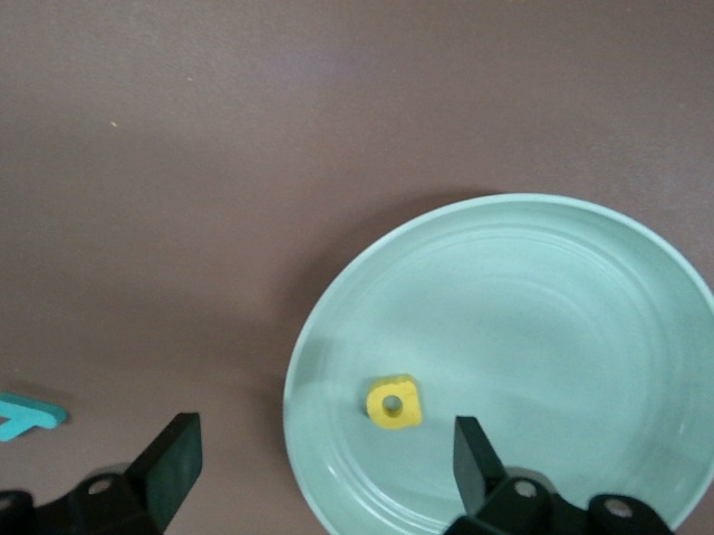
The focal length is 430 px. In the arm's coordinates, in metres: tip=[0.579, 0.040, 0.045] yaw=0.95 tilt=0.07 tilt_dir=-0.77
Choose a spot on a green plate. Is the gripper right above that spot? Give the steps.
Green plate: pixel (541, 317)
Spot straight below the gripper: (337, 378)
Error right in the image ≈ 0.097 m
Error up in the image ≈ 0.028 m
Image right, in the arm's axes = (cos(yaw), sin(yaw)) = (cos(0.95), sin(0.95)) = (0.582, 0.813)
Image up, in the arm's axes = (-sin(yaw), cos(yaw)) = (-0.813, 0.582)
Move = error right × image right + error up × image up = 0.097 × (0.582, 0.813) + 0.028 × (-0.813, 0.582) = (0.034, 0.095) m
Goal = tip + move = (0.579, 0.040) + (0.034, 0.095) = (0.613, 0.135) m
Distance to move = √(0.034² + 0.095²) = 0.101 m
Lined up (within 0.02 m)? 0.101 ≥ 0.02, so no
